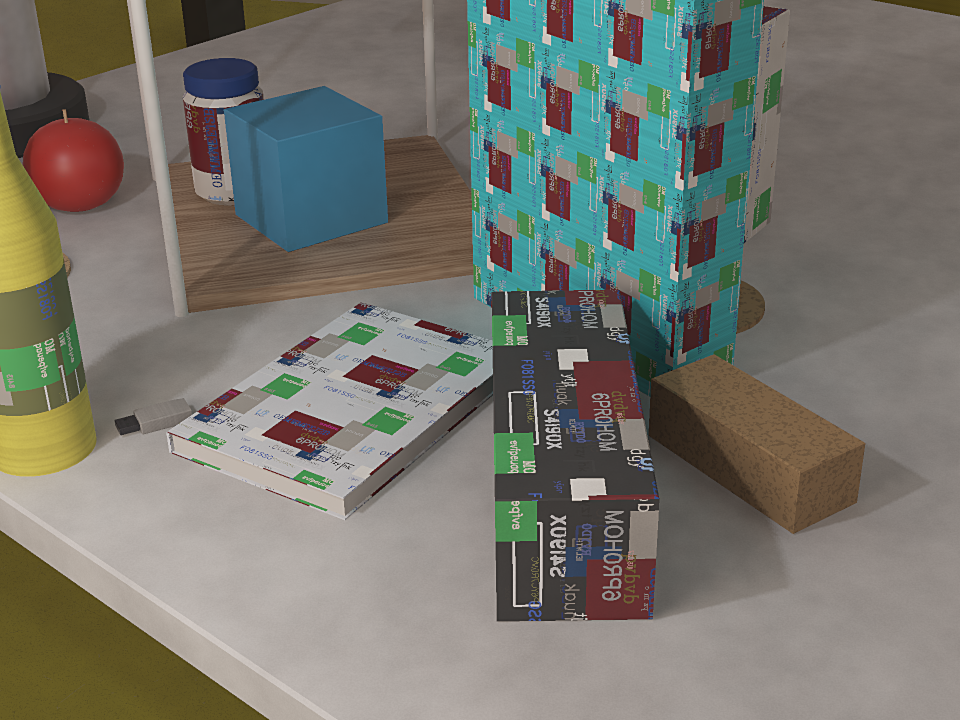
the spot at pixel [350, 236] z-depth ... 102.4 centimeters.
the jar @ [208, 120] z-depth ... 103.8 centimeters.
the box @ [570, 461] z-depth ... 65.9 centimeters.
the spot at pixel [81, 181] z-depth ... 106.3 centimeters.
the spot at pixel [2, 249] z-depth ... 71.6 centimeters.
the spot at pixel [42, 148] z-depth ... 106.0 centimeters.
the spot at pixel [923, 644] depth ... 65.0 centimeters.
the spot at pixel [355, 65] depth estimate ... 140.7 centimeters.
